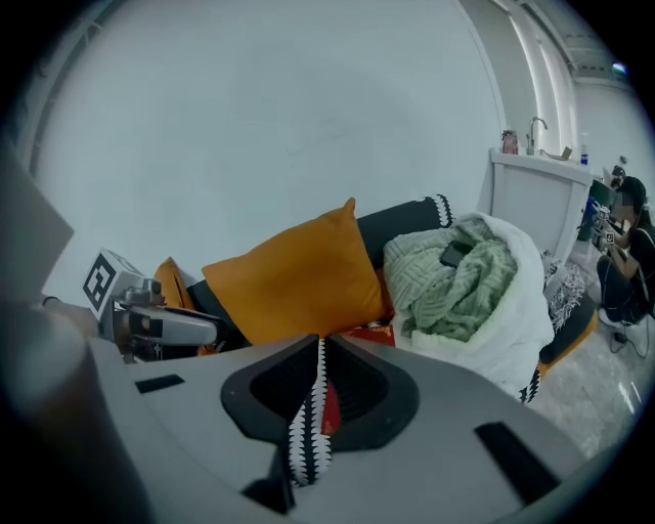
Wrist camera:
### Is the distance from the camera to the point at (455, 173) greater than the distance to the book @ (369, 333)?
Yes.

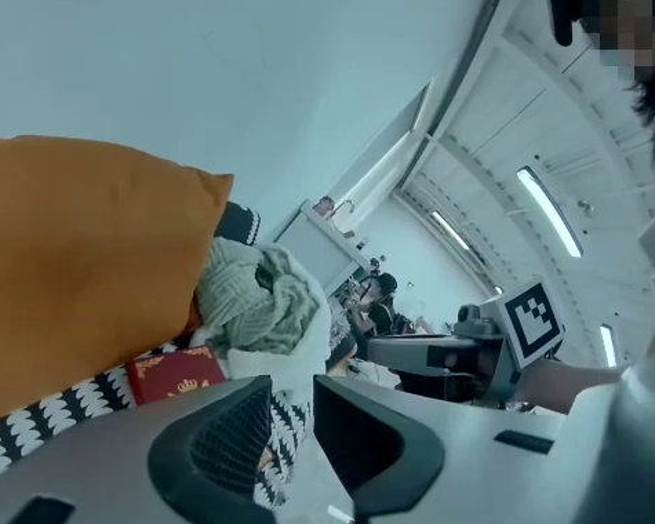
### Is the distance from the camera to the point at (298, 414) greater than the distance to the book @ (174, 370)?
Yes.

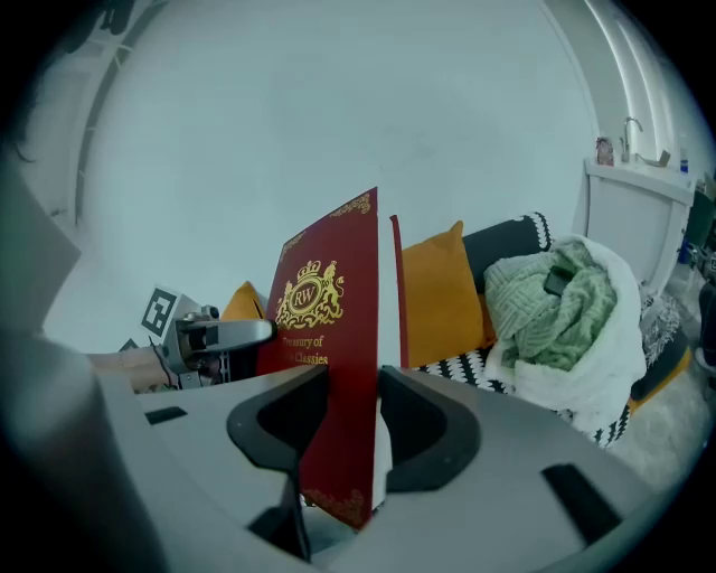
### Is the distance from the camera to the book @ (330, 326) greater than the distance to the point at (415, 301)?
No.

